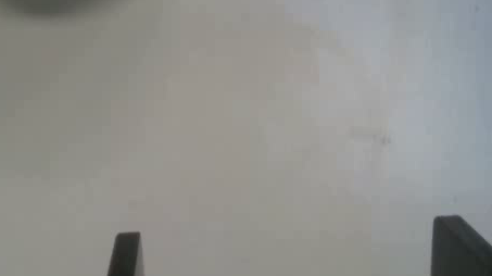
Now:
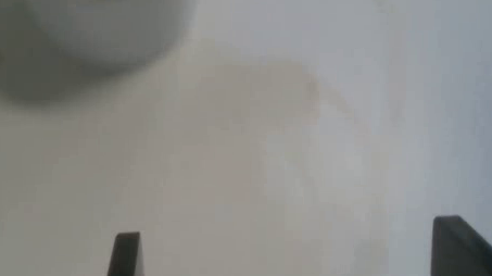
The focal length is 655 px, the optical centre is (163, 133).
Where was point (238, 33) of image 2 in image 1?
out of view
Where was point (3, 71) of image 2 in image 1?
out of view
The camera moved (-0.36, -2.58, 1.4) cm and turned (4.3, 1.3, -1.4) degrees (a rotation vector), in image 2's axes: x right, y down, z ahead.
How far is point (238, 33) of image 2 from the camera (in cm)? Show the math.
Same point in image 1: out of view, so can't triangulate
Depth by eye ≈ 38.1 cm
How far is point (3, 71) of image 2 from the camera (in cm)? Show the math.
Same point in image 1: out of view, so can't triangulate
Depth by eye ≈ 37.8 cm
